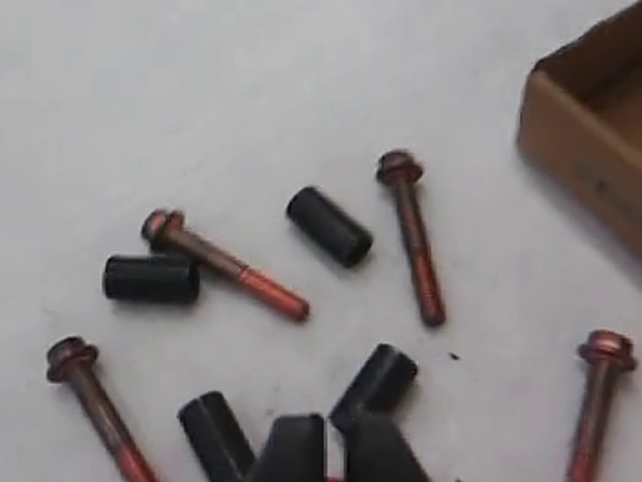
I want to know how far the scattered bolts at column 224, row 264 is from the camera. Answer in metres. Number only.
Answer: 0.337
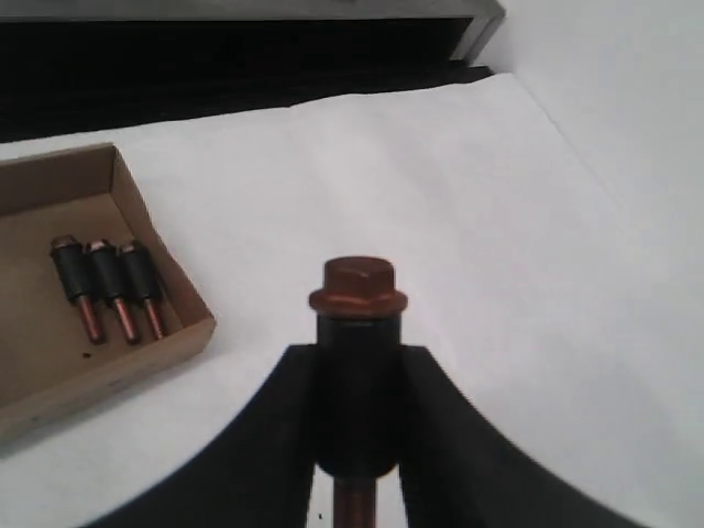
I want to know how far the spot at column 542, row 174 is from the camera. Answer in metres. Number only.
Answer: 0.611
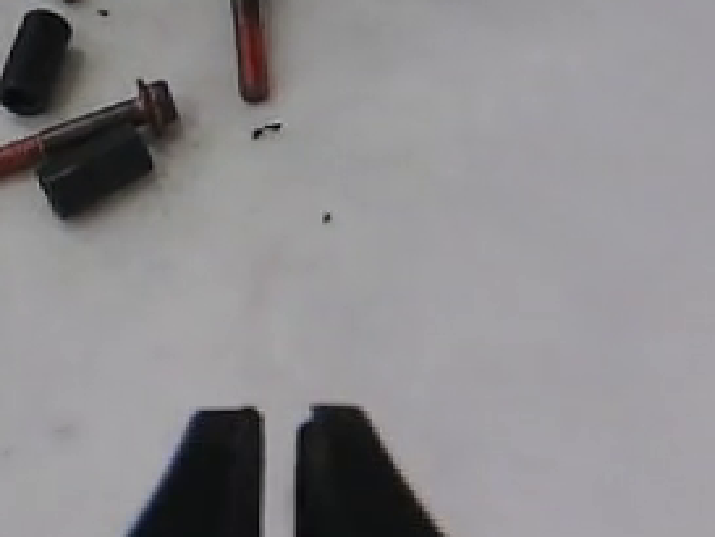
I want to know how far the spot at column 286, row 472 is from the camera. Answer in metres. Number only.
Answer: 0.347
